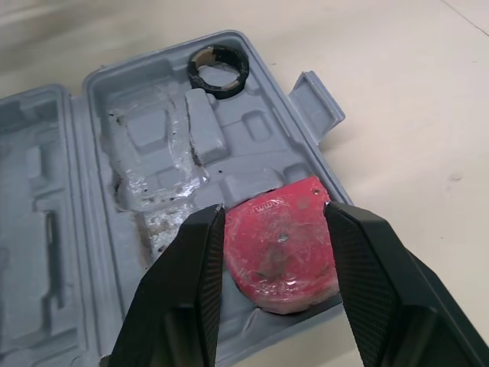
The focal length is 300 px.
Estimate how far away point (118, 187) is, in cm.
17.4
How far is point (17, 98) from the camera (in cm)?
20.2
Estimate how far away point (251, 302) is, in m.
0.142
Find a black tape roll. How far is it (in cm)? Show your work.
Location: (215, 53)
Edges: (189, 60), (245, 80)
Size in the image = √((245 − 189)² + (80 − 60)²) = 59 px
Physical size ≈ 4.3 cm
Distance from the camera = focal length × physical size ÷ size in the image = 300 × 4.3 ÷ 59 = 21.9 cm
